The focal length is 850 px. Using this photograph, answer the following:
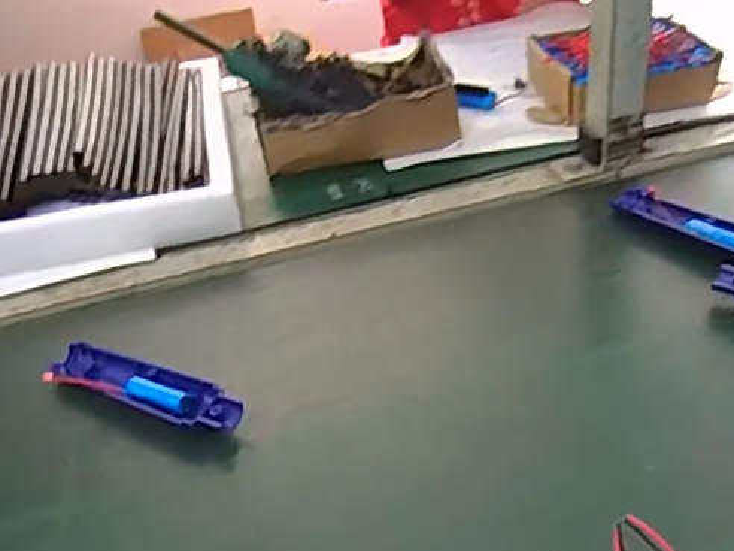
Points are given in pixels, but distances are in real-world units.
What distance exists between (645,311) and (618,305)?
0.89 inches

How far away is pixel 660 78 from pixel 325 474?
586 mm

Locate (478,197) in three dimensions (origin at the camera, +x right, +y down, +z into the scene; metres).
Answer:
(0.104, -0.072, 0.789)

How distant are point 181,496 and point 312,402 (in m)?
0.110

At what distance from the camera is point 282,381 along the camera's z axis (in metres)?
0.629

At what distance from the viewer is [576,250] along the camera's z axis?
2.444 feet

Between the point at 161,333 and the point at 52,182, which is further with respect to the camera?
the point at 52,182

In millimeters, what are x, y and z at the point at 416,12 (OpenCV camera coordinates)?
(76, -400, 1280)

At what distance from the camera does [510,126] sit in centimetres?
88.1

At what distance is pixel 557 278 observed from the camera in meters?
0.714

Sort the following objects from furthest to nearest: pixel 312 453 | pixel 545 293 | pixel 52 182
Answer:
pixel 52 182
pixel 545 293
pixel 312 453

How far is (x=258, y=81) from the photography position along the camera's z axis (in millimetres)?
879

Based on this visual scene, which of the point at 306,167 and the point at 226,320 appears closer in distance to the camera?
the point at 226,320

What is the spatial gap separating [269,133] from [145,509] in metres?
0.402

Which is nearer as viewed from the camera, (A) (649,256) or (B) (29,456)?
(B) (29,456)

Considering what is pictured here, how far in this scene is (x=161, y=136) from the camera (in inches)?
34.62

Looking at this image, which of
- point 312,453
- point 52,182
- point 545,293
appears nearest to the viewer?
point 312,453

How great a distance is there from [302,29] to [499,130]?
177.1 centimetres

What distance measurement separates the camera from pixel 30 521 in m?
0.541

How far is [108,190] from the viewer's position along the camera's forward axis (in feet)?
2.686

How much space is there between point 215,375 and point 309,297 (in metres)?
0.103

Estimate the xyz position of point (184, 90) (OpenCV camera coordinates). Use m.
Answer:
(-0.208, -0.211, 0.962)

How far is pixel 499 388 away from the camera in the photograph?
0.608m
